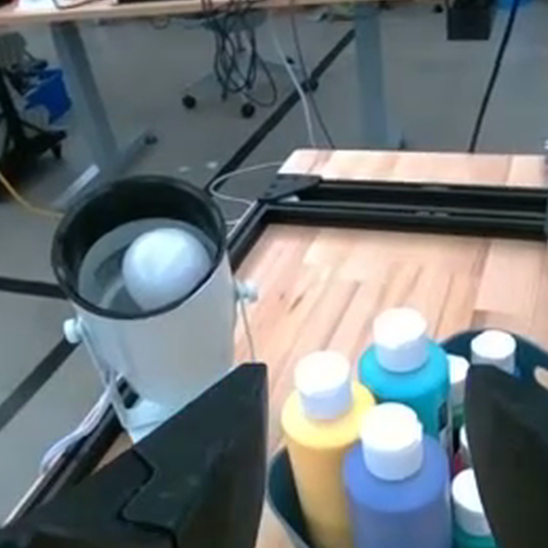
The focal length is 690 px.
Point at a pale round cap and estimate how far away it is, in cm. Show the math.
Pixel: (324, 367)
Opposite edges: (322, 352), (322, 419)
Span in the image = 419 - 352 = 67 px
Physical span ≈ 3.3 cm
Distance from the camera = focal length · physical span / span in the image = 690 · 3.3 / 67 = 34.0 cm
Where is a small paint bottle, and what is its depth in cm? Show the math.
Pixel: (398, 458)
Opposite edges: (354, 521), (449, 515)
Span in the image = √((449 - 354)² + (521 - 515)²) = 95 px
Physical span ≈ 4.5 cm
Distance from the camera = focal length · physical span / span in the image = 690 · 4.5 / 95 = 32.7 cm
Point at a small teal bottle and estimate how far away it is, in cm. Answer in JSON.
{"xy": [403, 362], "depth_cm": 35.2}
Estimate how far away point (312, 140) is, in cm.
298.6
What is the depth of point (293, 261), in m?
0.722
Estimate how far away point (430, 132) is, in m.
2.866
